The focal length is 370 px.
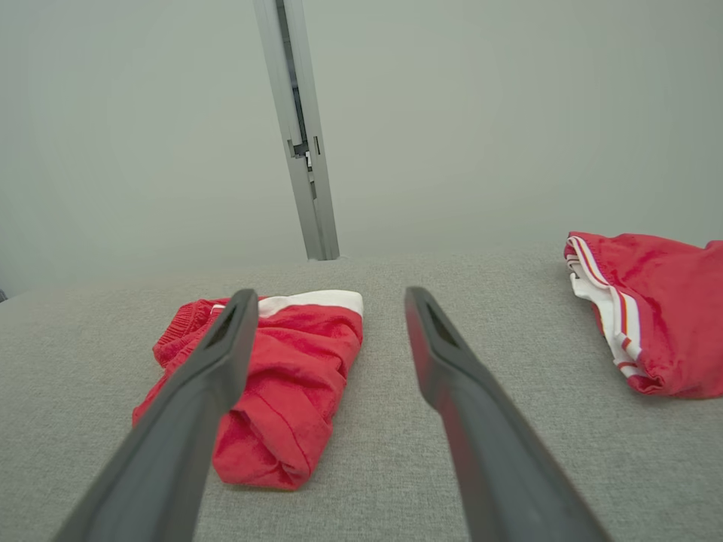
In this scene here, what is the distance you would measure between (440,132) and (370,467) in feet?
2.042

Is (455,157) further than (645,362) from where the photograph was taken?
Yes

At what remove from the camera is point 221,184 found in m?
0.785

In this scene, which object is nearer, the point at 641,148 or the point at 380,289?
the point at 380,289

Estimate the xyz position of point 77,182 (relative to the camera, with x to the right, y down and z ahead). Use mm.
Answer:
(-670, -210, 802)

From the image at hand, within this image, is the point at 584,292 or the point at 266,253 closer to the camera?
the point at 584,292

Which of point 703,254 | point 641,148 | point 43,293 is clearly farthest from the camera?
point 641,148

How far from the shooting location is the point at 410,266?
47.2 cm

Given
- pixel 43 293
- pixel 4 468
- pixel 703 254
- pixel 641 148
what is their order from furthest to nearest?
pixel 641 148 > pixel 43 293 > pixel 703 254 > pixel 4 468

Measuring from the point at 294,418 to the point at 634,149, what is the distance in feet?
2.521

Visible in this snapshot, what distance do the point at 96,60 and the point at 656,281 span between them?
3.126 feet

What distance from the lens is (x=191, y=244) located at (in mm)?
858

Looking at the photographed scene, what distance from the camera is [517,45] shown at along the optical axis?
637mm

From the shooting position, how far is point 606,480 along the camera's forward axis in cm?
21.6

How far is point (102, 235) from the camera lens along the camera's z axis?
0.867 m

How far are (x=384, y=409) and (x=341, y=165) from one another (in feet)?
1.884

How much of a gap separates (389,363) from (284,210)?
57.1 cm

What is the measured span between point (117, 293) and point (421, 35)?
63.8cm

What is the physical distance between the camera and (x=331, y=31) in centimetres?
64.0

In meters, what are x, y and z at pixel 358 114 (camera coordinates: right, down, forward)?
(-0.005, -0.294, 0.701)

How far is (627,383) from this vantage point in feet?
0.893

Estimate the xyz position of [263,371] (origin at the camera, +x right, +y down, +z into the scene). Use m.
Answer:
(-0.067, 0.069, 0.250)

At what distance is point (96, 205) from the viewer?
0.830 m
